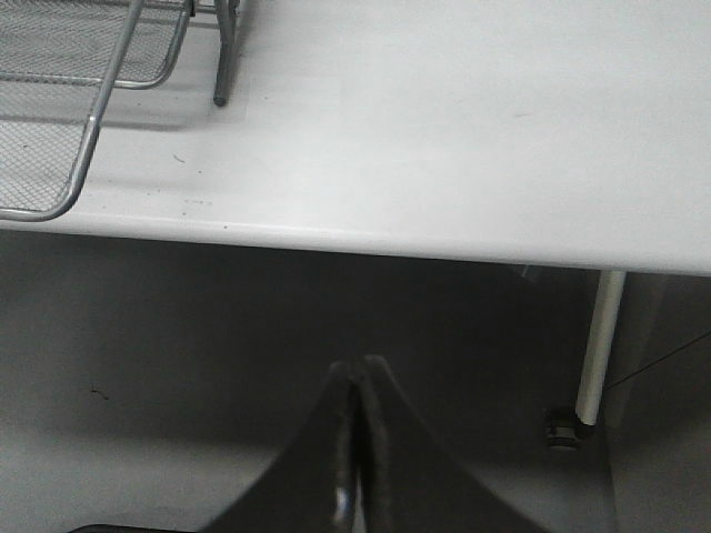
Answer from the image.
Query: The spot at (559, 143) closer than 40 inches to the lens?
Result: yes
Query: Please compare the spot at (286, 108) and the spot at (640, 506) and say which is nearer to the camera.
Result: the spot at (286, 108)
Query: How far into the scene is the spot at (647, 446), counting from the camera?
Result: 31.6 inches
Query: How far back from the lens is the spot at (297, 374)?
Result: 42.4 inches
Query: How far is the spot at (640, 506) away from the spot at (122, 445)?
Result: 34.6 inches
